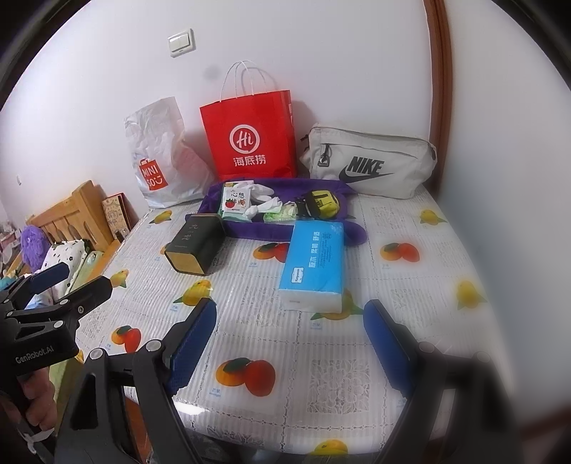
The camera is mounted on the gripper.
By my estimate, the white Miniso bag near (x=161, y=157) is 48.3 cm from the camera.
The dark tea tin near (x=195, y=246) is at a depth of 37.0 cm.
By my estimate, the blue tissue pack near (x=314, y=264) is 31.5 cm from the camera.
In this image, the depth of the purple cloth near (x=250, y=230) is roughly 44.9 cm.
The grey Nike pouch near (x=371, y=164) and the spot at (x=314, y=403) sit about 51.8 cm from each other.
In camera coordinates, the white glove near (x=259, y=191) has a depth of 53.0 cm.
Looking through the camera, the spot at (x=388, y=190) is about 52.3 cm away.
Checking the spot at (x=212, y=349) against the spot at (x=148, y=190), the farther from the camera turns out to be the spot at (x=148, y=190).
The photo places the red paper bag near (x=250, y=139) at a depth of 53.1 cm.
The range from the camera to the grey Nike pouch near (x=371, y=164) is 50.3 cm.
